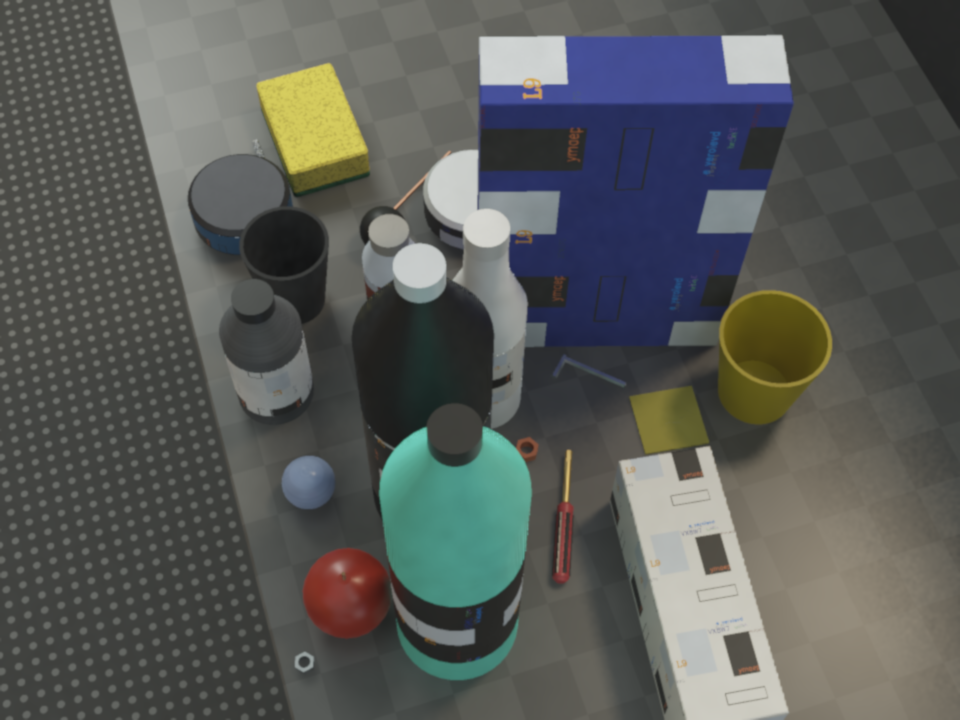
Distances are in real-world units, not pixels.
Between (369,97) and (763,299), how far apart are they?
41.6cm

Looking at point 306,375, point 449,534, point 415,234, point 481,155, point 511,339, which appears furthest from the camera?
point 415,234

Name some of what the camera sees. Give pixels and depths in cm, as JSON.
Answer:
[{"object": "ball", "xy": [308, 482], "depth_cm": 100.8}, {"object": "box", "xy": [629, 177], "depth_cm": 91.5}]

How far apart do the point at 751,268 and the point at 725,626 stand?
34.9cm

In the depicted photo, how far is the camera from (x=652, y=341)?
1.105 metres

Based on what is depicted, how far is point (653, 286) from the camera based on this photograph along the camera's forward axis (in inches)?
40.68

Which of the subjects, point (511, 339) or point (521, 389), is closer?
point (511, 339)

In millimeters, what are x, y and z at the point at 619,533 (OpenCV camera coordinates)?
(104, 129, 1024)

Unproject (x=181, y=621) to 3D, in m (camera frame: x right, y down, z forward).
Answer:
(-0.380, 0.333, 1.745)

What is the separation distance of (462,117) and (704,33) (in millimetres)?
247

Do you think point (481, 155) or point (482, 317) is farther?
point (481, 155)

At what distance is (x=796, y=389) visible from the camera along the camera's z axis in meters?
1.009

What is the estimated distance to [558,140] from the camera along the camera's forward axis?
880 millimetres

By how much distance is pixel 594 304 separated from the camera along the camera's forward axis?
1.054 meters

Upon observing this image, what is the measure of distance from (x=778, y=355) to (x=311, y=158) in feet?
1.376

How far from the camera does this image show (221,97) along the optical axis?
1235 millimetres

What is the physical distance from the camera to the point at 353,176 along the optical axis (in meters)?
1.185

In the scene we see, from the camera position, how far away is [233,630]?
174.0 centimetres
